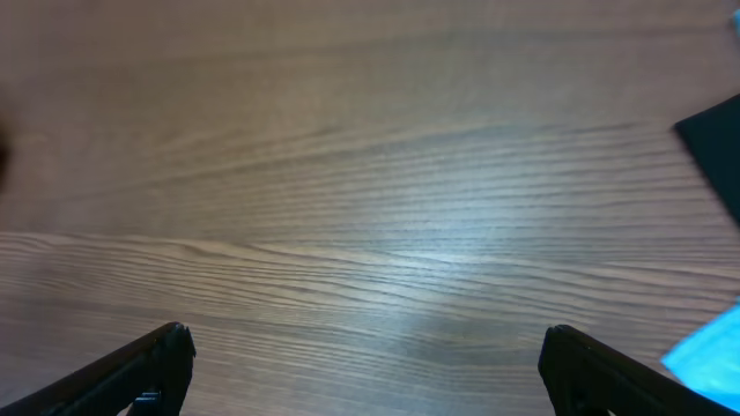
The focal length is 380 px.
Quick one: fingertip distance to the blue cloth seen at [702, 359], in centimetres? I'd put it at 31.5 centimetres.
